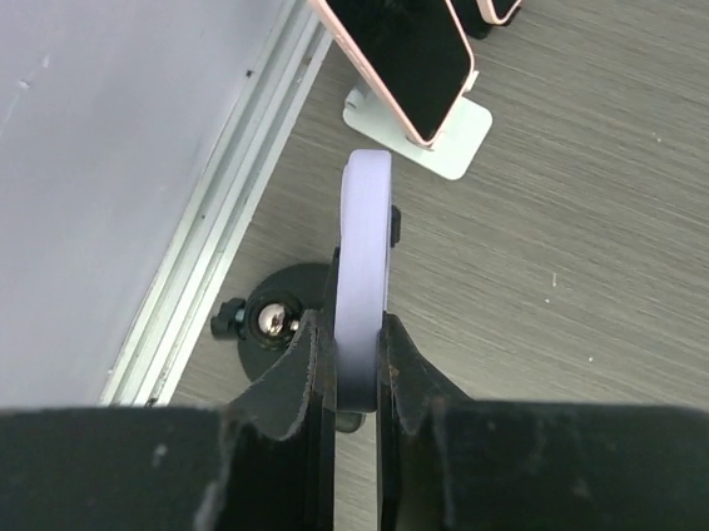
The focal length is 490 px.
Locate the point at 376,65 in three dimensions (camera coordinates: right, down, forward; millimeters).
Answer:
(12, -111, 272)

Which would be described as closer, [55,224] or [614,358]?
[55,224]

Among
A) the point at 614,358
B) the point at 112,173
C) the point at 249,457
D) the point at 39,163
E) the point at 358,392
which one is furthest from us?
the point at 614,358

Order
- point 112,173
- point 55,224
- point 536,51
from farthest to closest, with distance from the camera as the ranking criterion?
point 536,51, point 112,173, point 55,224

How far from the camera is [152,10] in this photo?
29.7 centimetres

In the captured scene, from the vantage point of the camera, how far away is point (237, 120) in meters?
0.421

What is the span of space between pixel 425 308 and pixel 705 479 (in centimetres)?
35.7

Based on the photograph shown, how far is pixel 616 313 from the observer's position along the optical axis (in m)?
0.377

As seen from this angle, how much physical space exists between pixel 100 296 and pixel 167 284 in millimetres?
51

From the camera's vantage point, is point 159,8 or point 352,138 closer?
point 159,8

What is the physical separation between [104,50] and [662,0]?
42.9 centimetres

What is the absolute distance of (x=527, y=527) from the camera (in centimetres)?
2.9

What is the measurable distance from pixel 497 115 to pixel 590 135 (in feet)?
0.252

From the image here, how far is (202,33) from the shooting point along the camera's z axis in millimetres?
355

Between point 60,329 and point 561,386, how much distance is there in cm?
36.6

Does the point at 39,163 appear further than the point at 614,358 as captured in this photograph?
No

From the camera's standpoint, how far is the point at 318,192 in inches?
15.75

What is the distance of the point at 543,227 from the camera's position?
387 millimetres

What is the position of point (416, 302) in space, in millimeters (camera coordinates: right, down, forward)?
(49, 29, 387)

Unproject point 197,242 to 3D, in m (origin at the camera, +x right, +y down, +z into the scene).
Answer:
(-0.128, -0.019, 0.404)

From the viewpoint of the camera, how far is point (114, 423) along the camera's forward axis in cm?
3.4

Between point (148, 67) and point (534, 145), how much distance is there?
0.954ft

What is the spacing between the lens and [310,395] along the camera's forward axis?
84 mm
